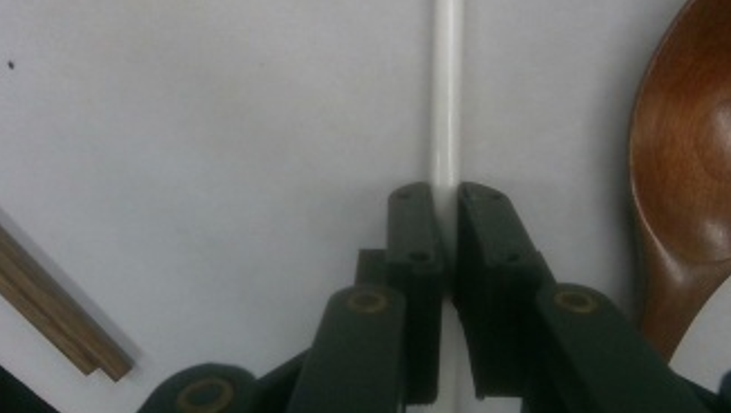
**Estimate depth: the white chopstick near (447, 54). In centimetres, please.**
10.2 centimetres, roughly.

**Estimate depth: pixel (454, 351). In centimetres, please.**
9.5 centimetres, roughly.

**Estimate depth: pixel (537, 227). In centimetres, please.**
10.7 centimetres, roughly.

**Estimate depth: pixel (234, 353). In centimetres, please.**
12.1 centimetres, roughly.

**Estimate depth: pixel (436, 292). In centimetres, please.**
7.0 centimetres, roughly.

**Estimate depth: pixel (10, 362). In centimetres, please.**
12.9 centimetres, roughly.

